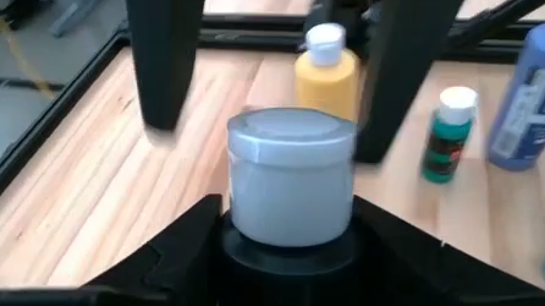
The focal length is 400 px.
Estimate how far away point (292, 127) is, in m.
0.077
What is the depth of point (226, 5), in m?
0.689
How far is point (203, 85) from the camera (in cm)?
55.3
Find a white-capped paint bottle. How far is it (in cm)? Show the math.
Location: (290, 173)
Edges: (229, 177), (352, 177)
Size in the image = 352 - 229 = 123 px
Physical size ≈ 2.4 cm
Distance from the camera = focal length × physical size / size in the image = 400 × 2.4 / 123 = 7.8 cm
